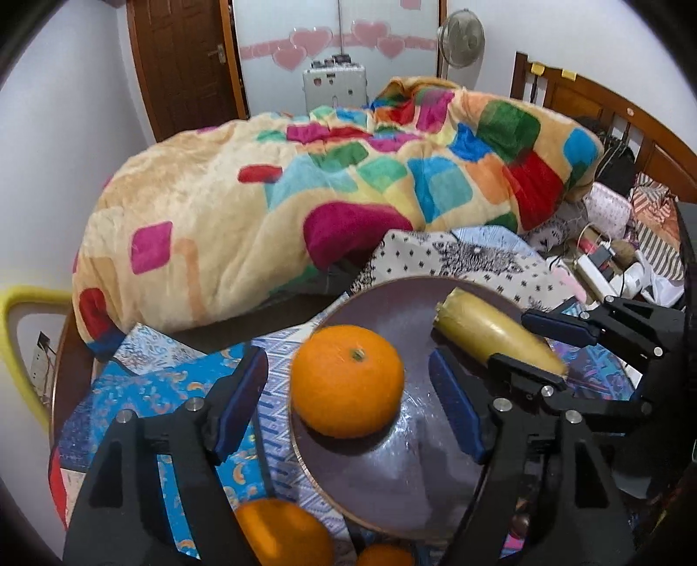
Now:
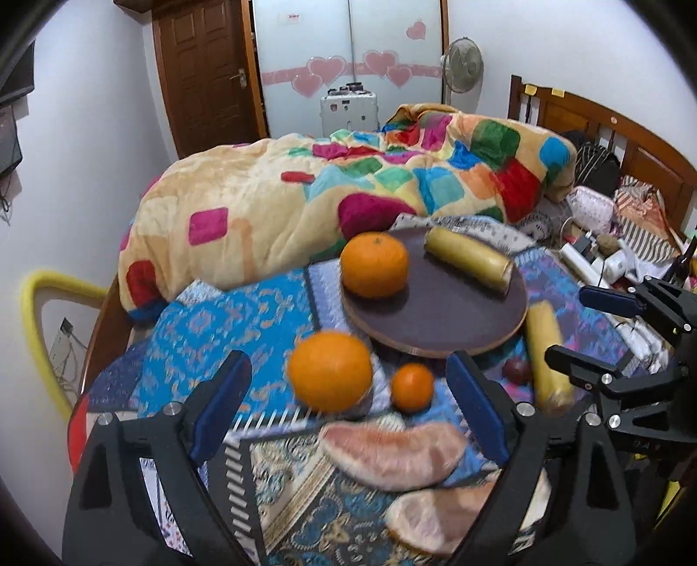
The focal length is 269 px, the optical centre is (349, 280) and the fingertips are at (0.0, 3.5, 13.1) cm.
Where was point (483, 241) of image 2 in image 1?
[514, 307]
